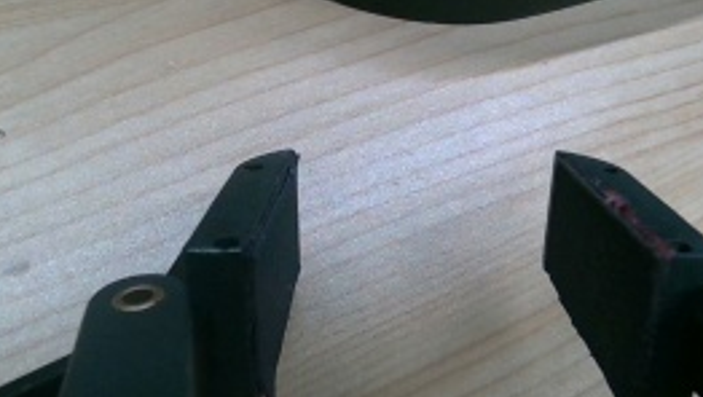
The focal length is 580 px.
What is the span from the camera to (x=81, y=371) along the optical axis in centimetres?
5.8

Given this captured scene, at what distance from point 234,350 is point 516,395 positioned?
0.196 ft

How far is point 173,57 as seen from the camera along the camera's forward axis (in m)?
0.132

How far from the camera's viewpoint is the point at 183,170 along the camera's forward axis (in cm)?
12.1

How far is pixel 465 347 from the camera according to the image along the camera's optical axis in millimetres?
113

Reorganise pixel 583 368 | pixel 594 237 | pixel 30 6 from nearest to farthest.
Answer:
pixel 594 237 → pixel 583 368 → pixel 30 6

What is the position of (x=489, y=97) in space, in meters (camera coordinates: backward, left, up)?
(-0.138, -0.033, 0.024)

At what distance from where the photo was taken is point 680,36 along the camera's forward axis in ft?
0.509

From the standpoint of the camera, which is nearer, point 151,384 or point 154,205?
point 151,384

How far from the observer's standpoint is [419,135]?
13.1 cm

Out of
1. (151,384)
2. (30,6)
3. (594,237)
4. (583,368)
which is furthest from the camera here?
(30,6)

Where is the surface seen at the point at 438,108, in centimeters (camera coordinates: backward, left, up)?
(-13.5, -2.0, 2.1)

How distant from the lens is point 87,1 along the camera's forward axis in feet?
0.447

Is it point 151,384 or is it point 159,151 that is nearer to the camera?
point 151,384

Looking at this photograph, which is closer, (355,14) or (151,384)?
(151,384)

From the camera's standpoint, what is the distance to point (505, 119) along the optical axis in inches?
5.36

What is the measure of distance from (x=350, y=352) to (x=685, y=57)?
12.0 centimetres

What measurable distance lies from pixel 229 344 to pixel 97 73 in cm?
8.1

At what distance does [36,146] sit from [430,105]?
8.5 centimetres

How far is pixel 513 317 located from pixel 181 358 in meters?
0.075

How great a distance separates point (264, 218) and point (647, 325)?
51mm

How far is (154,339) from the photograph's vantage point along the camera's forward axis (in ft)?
0.204

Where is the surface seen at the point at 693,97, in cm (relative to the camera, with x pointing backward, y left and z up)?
(-14.6, -8.9, 2.6)
